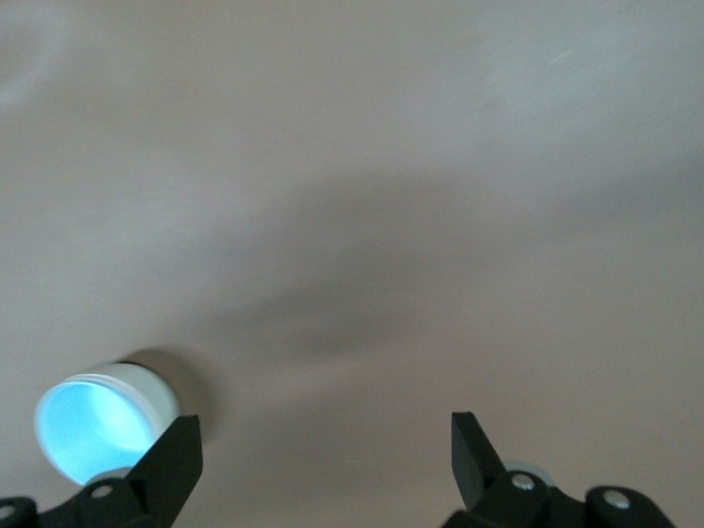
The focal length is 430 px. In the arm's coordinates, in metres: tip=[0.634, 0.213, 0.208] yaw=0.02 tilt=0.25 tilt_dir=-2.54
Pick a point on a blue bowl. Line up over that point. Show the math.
Blue bowl: at (88, 428)
Going straight down, the gripper lands at: (392, 272)
Gap right in the picture: about -0.290 m
Gap up in the picture: about -0.155 m
Picture right, in the arm's axes = (cos(yaw), sin(yaw)) = (cos(0.02), sin(0.02)) = (1.000, 0.020)
Picture up, in the arm's axes = (-sin(yaw), cos(yaw)) = (-0.020, 1.000)
Move = gap right * picture right + gap up * picture up = -0.290 * (1.000, 0.020) + (-0.155) * (-0.020, 1.000) = (-0.287, -0.161) m
New position = tip + move = (0.634, 0.213) + (-0.287, -0.161) = (0.347, 0.052) m
Length of the move = sqrt((-0.287)^2 + (-0.161)^2) = 0.329 m
Lined up before moving (within 0.02 m)? 0.329 >= 0.02, so no
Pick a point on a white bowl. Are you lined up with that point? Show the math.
White bowl: at (154, 388)
Going straight down, the gripper lands at: (392, 272)
Gap right in the picture: about -0.223 m
Gap up in the picture: about -0.115 m
Picture right, in the arm's axes = (cos(yaw), sin(yaw)) = (cos(0.02), sin(0.02)) = (1.000, 0.020)
Picture up, in the arm's axes = (-sin(yaw), cos(yaw)) = (-0.020, 1.000)
Move = gap right * picture right + gap up * picture up = -0.223 * (1.000, 0.020) + (-0.115) * (-0.020, 1.000) = (-0.221, -0.119) m
New position = tip + move = (0.634, 0.213) + (-0.221, -0.119) = (0.413, 0.094) m
Length of the move = sqrt((-0.221)^2 + (-0.119)^2) = 0.251 m
Lined up (within 0.02 m)? 0.251 >= 0.02, so no
